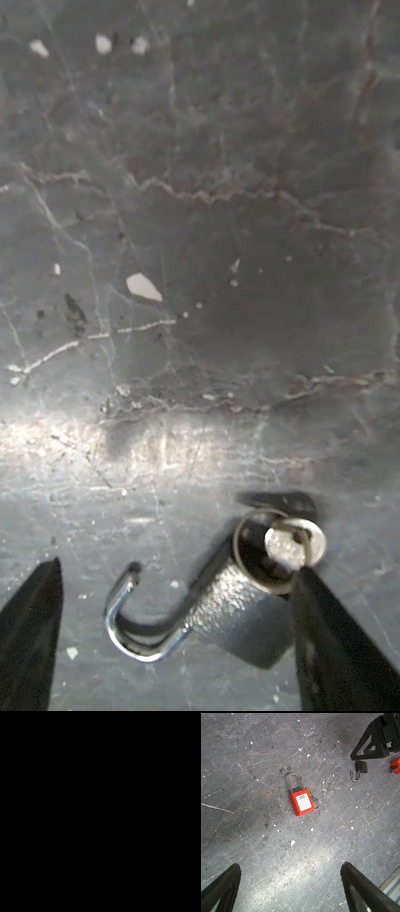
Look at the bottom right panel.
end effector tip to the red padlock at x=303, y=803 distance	15 centimeters.
